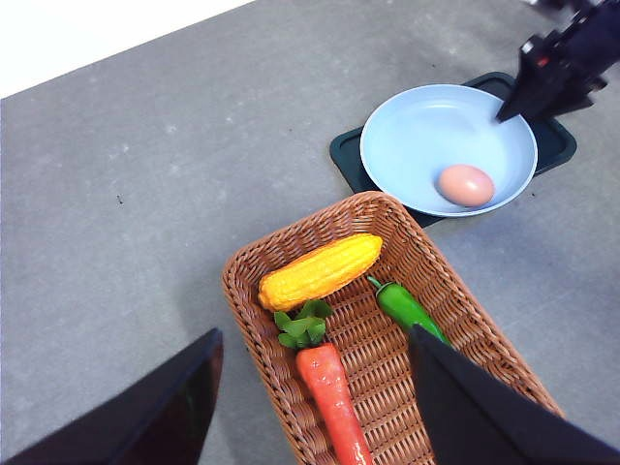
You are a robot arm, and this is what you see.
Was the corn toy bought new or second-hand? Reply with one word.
Unknown
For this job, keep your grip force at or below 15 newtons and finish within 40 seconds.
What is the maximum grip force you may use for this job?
15 newtons
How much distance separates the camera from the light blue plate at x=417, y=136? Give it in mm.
577 mm
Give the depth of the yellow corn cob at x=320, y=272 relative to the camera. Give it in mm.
430 mm
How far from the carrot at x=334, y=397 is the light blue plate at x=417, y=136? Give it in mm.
351 mm
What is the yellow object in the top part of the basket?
A toy corn cob
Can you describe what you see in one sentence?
A brown woven basket holding play vegetables sits on a grey surface near a light blue plate with an egg-shaped object on it, with dark gripper fingers in view at the bottom.
